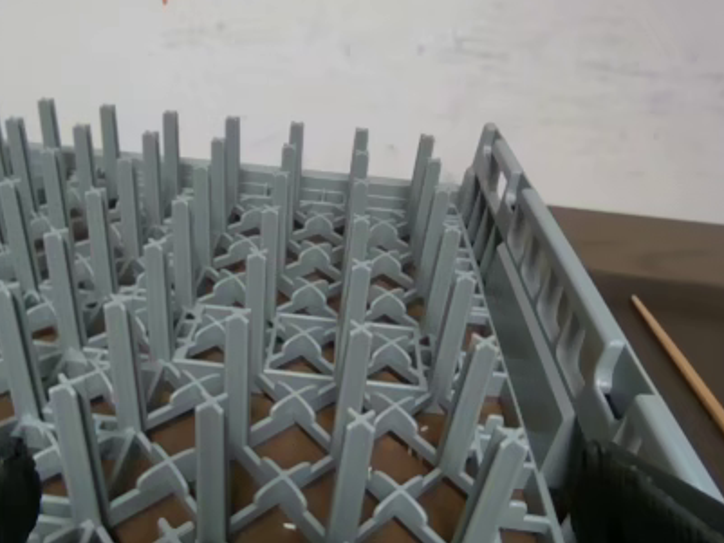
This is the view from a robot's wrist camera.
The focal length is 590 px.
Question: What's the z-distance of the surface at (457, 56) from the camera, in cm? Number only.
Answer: 55.3

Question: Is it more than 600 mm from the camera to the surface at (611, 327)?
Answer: Nope

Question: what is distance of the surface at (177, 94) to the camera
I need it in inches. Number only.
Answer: 22.4

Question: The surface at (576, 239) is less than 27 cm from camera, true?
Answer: Nope

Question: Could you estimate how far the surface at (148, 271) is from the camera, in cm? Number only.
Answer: 29.4

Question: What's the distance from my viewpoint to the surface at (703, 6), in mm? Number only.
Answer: 533

